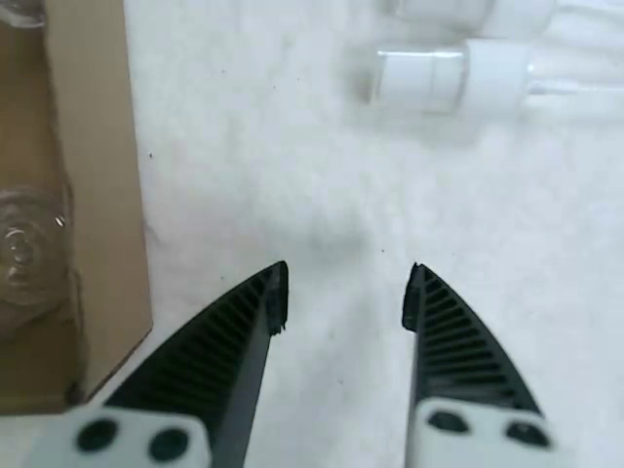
Tell me the distance from the viewpoint to the box wall at (97, 195).
1) 27.4 cm
2) 6.2 cm
3) 16.7 cm
4) 10.2 cm
4) 10.2 cm
how far is it the box wall at (97, 195) to the bottle at (20, 249)
1) 8.8 cm
2) 14.3 cm
3) 23.3 cm
4) 5.4 cm
4) 5.4 cm
Would you say the bottle at (20, 249) lies more than 10 cm from where the camera is?
1) Yes
2) No
1) Yes
Guess how far the spot at pixel (271, 199) is from the lens.
1) 6.7 cm
2) 29.2 cm
3) 14.0 cm
4) 3.2 cm
3) 14.0 cm
Please verify whether the lens is less than 31 cm from the spot at pixel (414, 208).
1) Yes
2) No
1) Yes
Is the camera more than 8 cm away from the spot at pixel (331, 298)?
1) Yes
2) No
1) Yes
I'd like to know the distance between the spot at pixel (49, 281) and the spot at pixel (331, 298).
1) 4.8 cm
2) 8.8 cm
3) 2.6 cm
4) 1.4 cm
2) 8.8 cm
Determine whether the spot at pixel (49, 281) is located at a distance greater than 30 cm from the camera.
1) No
2) Yes
1) No
